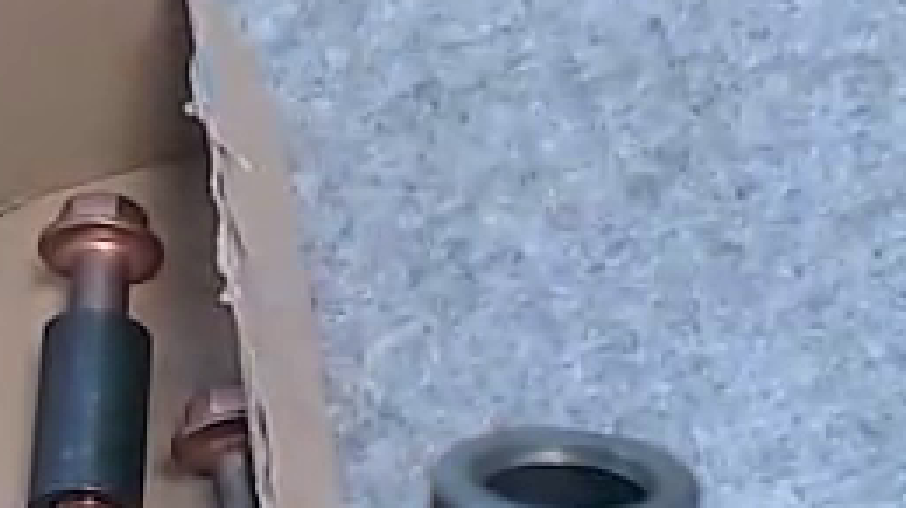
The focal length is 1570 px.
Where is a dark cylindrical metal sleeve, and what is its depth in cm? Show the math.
Location: (89, 429)
Opposite edges: (37, 415), (145, 422)
Apparent size = √((145 − 37)² + (422 − 415)²) = 108 px
Actual size ≈ 1.7 cm
Depth = focal length × actual size / apparent size = 1570 × 1.7 / 108 = 24.7 cm
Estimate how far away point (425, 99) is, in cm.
29.8
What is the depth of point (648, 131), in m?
0.285
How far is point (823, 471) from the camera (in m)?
0.249
